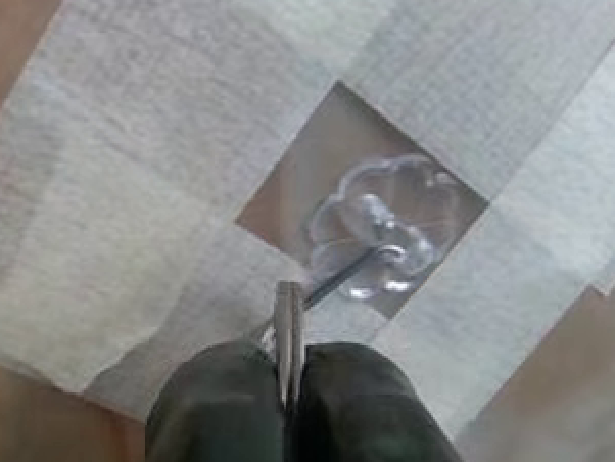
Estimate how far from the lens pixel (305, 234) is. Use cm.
11.6cm
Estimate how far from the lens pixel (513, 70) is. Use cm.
11.8cm
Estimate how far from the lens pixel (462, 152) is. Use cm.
12.1cm
